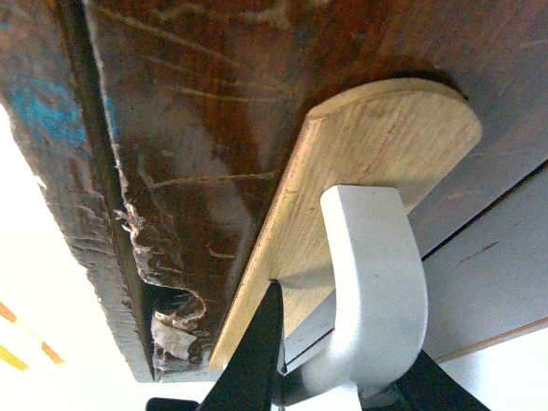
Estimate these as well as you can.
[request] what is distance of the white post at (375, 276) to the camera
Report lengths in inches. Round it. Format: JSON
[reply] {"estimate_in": 2}
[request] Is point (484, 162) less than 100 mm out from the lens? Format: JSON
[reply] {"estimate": true}
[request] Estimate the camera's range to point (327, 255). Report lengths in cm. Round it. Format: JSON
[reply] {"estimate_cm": 9}
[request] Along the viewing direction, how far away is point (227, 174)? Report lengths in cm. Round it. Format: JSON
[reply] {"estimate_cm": 7}
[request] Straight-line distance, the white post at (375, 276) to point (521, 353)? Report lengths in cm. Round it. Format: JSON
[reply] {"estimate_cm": 21}
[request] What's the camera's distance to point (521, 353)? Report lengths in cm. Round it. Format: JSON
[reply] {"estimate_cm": 21}
